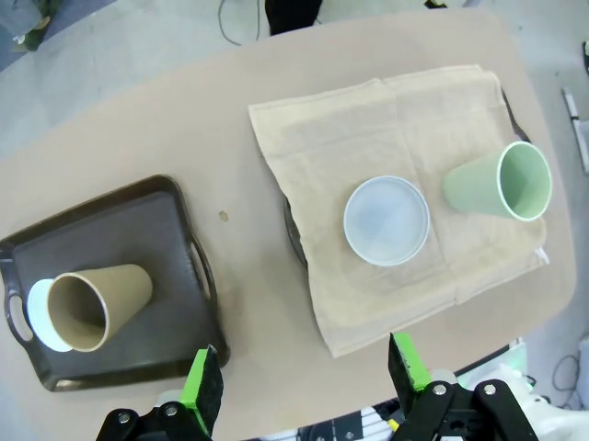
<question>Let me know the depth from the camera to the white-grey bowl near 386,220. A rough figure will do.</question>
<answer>44 cm.</answer>
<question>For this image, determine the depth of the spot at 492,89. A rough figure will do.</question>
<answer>46 cm.</answer>
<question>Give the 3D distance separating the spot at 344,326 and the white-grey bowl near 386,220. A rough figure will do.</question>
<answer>17 cm.</answer>
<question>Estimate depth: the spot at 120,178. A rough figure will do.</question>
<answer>44 cm.</answer>
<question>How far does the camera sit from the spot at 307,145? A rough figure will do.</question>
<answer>46 cm.</answer>
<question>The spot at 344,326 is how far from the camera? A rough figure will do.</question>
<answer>47 cm.</answer>
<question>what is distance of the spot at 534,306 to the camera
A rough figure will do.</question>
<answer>51 cm.</answer>
